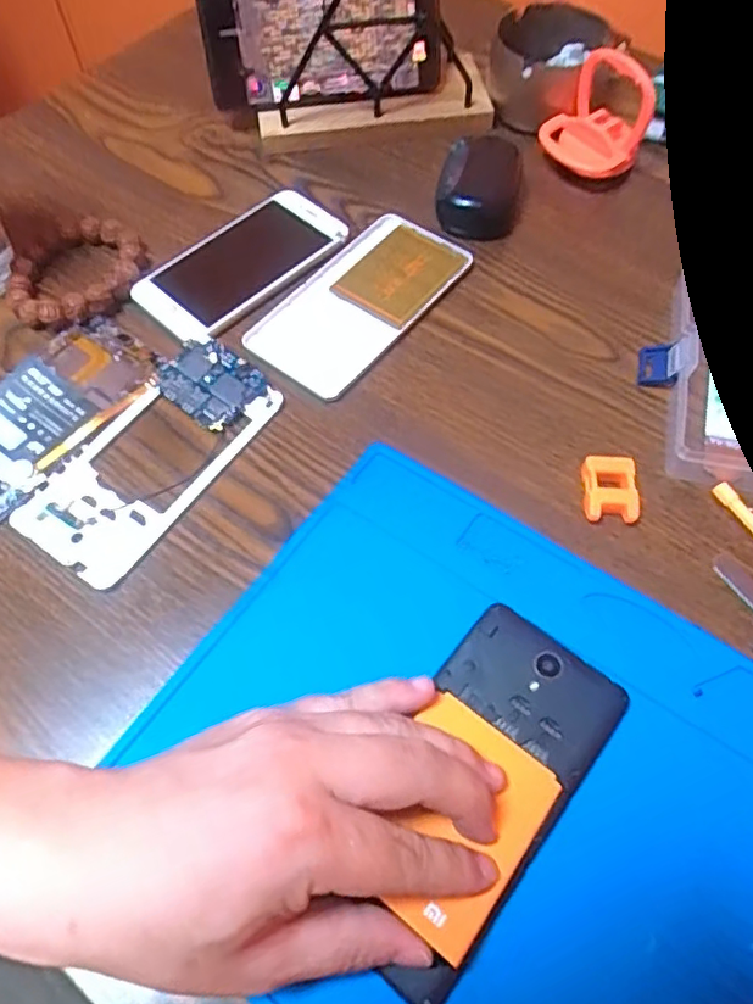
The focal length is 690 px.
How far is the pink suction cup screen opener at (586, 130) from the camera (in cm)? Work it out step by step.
Edges: (641, 63), (569, 171)
Actual size parallel to the image plane ~ 8.6 cm
Apparent size = sqrt((641 - 569)**2 + (171 - 63)**2) = 130 px
Distance from the camera = focal length * actual size / apparent size = 690 * 8.6 / 130 = 45.6 cm
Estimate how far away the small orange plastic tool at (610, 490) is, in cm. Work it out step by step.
Edges: (595, 455), (595, 523)
Actual size parallel to the image plane ~ 3.5 cm
Apparent size = 523 - 455 = 68 px
Distance from the camera = focal length * actual size / apparent size = 690 * 3.5 / 68 = 35.5 cm
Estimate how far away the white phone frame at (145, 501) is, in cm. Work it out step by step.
Edges: (82, 581), (276, 389)
Actual size parallel to the image plane ~ 14.6 cm
Apparent size = sqrt((276 - 82)**2 + (581 - 389)**2) = 273 px
Distance from the camera = focal length * actual size / apparent size = 690 * 14.6 / 273 = 36.9 cm
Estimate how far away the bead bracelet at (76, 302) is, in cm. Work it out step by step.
Edges: (11, 309), (144, 243)
Actual size parallel to the image plane ~ 9.3 cm
Apparent size = sqrt((144 - 11)**2 + (309 - 243)**2) = 148 px
Distance from the camera = focal length * actual size / apparent size = 690 * 9.3 / 148 = 43.4 cm
